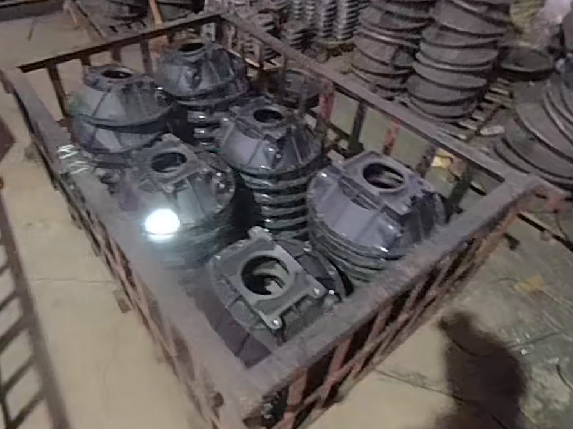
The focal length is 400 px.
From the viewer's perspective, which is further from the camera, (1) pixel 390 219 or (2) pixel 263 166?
(2) pixel 263 166

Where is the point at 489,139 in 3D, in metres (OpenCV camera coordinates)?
(0.987, -0.368, 2.062)

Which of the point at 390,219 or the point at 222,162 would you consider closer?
the point at 390,219

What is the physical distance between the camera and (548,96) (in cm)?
167.0

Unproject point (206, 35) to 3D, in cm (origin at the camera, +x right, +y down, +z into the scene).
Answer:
(-33.7, -75.1, 164.5)

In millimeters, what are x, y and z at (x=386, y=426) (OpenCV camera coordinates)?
(312, 668, 1294)

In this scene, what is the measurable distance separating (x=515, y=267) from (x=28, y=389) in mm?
1826

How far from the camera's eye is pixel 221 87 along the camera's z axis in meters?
1.60

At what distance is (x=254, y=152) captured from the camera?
4.444ft

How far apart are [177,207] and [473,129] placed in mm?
1749

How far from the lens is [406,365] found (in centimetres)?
138.5

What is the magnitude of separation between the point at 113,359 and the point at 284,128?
980 mm

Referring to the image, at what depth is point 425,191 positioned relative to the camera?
110.9 centimetres

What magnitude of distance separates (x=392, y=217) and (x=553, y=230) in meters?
1.09

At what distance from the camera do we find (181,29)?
163.2 centimetres

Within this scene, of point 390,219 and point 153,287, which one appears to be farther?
point 153,287

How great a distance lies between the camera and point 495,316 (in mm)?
1592

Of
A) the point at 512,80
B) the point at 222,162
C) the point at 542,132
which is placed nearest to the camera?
the point at 222,162

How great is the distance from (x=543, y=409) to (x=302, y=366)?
1026mm

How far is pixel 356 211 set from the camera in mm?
1091

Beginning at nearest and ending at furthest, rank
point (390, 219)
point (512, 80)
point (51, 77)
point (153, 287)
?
point (390, 219), point (153, 287), point (51, 77), point (512, 80)

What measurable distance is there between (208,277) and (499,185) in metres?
0.83

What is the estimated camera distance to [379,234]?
1088 mm
